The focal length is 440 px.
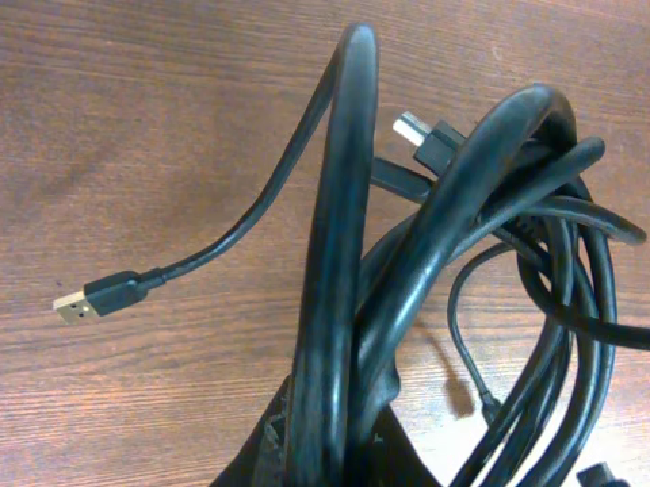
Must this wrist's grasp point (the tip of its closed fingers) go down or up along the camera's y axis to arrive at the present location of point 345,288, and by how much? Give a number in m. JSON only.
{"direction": "up", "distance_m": 0.027}

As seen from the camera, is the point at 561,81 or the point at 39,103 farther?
the point at 561,81

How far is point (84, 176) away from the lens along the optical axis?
0.25m

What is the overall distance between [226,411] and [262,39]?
0.23 metres

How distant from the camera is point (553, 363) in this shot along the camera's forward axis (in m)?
0.14

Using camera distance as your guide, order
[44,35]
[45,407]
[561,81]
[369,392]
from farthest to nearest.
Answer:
[561,81]
[44,35]
[45,407]
[369,392]

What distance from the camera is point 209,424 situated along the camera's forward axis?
0.25 metres

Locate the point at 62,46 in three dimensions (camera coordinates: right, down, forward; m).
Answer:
(-0.151, -0.114, 0.257)

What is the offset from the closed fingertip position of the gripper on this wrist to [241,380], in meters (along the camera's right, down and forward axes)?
(-0.051, 0.047, 0.164)

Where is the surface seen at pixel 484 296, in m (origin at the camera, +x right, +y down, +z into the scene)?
(0.114, 0.038, 0.310)

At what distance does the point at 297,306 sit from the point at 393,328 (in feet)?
0.68

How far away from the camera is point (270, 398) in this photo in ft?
0.86

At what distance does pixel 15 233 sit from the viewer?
238 millimetres

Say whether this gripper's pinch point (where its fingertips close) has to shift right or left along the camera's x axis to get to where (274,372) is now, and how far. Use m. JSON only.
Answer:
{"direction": "left", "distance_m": 0.032}

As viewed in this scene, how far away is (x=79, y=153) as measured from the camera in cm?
25.2

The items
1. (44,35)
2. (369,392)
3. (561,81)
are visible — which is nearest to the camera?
(369,392)

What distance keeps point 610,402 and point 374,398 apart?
346 millimetres

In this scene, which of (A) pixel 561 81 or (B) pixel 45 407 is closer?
(B) pixel 45 407

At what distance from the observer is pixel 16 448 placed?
22.6cm

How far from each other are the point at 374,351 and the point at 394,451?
1.5 cm

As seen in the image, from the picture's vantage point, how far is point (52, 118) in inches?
9.87

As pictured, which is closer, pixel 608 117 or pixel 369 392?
pixel 369 392

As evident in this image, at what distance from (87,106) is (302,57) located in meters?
0.14

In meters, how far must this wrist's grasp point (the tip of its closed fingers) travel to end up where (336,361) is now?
0.03

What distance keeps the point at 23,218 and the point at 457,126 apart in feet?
0.93

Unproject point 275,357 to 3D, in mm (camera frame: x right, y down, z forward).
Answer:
(-29, 69, 266)

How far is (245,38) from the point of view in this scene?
0.944 ft
